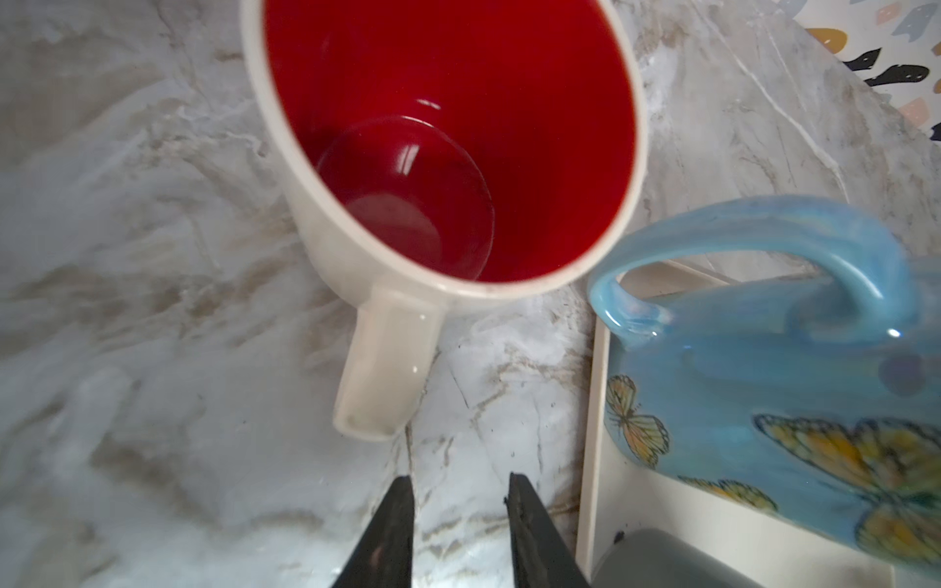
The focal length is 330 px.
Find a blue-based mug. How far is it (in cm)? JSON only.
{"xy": [772, 395], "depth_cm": 9.6}
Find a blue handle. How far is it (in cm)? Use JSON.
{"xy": [811, 227], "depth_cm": 7.8}
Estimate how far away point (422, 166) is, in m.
0.134
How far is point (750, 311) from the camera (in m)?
0.110
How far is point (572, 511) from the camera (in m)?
0.154
